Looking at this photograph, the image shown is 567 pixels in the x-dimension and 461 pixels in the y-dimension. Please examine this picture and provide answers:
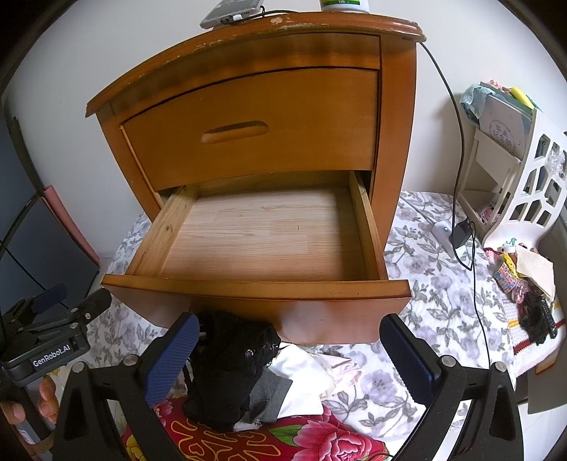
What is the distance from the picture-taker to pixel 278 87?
20.6cm

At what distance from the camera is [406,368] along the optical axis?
0.253 feet

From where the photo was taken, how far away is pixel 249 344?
0.195 meters

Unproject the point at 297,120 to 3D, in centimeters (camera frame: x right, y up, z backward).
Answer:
(1.3, 16.3, -24.1)

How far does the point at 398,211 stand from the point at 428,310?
1.061 feet

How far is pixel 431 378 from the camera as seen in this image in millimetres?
59

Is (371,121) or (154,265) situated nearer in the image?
(371,121)

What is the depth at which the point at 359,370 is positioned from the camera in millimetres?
324

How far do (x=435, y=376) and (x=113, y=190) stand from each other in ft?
4.062

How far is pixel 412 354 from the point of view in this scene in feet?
0.243

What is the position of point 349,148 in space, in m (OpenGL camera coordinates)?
(0.084, 0.137, -0.263)

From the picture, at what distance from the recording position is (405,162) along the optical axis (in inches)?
10.07

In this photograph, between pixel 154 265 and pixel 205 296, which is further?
pixel 154 265

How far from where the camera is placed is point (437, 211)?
580mm

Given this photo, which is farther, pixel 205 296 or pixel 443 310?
pixel 443 310

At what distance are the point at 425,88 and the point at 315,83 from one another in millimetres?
503

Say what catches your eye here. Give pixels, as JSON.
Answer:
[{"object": "card", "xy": [503, 130]}]

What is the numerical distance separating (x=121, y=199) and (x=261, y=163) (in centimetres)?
98.8
